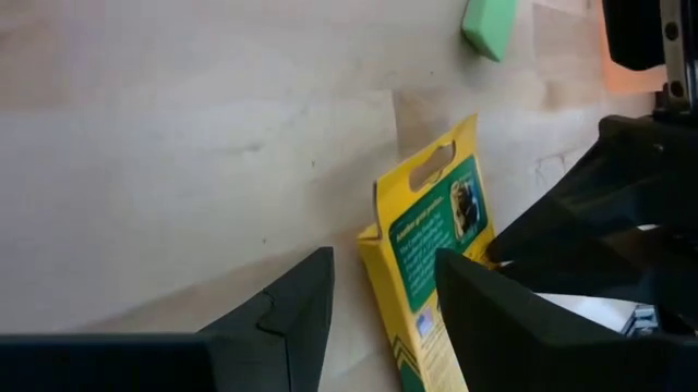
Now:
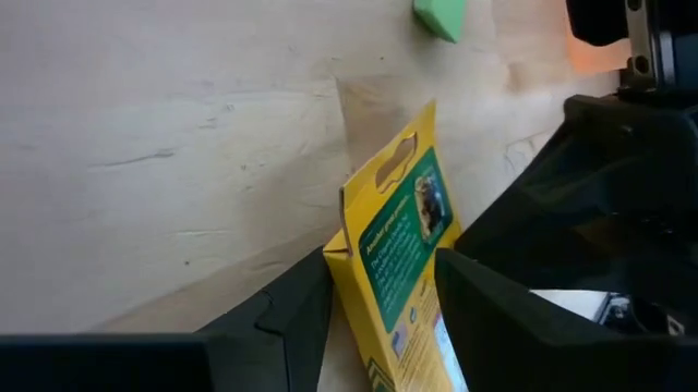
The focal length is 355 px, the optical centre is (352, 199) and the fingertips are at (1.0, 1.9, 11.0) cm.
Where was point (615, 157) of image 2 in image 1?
[647, 176]
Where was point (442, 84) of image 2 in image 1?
[484, 99]
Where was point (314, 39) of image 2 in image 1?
[376, 55]
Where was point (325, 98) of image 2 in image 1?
[382, 106]
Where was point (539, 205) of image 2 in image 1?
[571, 214]
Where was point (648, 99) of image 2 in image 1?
[682, 121]
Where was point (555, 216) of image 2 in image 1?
[586, 227]
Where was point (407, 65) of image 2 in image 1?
[453, 80]
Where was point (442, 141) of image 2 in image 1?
[481, 151]
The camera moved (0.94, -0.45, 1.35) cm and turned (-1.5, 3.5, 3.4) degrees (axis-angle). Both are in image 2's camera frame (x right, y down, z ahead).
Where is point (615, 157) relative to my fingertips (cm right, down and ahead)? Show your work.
Same point in image 1: (647, 176)
Lens distortion: small
Without the rotation = (647, 176) rotated by (1.5, -3.5, -3.4) degrees = (611, 152)
Shift in y = 152 - 157 = -5 px, too small to triangulate
Estimated depth ≈ 12.6 cm
Right of the camera ≈ 9.5 cm
Down from the camera ≈ -1.5 cm
Offset = (right, down, depth) - fingertips = (9.5, -1.5, 12.6) - (1.0, 1.9, 11.0) = (8.5, -3.4, 1.6) cm
Between the fingers? no
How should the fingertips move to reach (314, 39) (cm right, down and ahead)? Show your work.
Same point in image 1: (376, 55)
Lens distortion: small
Without the rotation = (376, 55) rotated by (1.5, -3.5, -3.4) degrees = (346, 44)
Shift in x = 346 - 314 = 32 px
Pixels from centre = 346 - 352 = -6 px
Depth = (focal length * move right - pixels from centre * move ahead) / shift = (355 * 0.94 - (-6) * 1.35) / 32 = (333.7 - (-8.1)) / 32 = 341.8 / 32 = 10.7 cm
Right of the camera = (x - centre x) * depth / focal length = (314 - 352) * 10.7 / 355 = -1.1 cm
Down from the camera = (y - centre y) * depth / focal length = (39 - 199) * 10.7 / 355 = -4.8 cm
Offset = (right, down, depth) - fingertips = (-1.1, -4.8, 10.7) - (1.0, 1.9, 11.0) = (-2.1, -6.7, -0.3) cm
Between the fingers? no
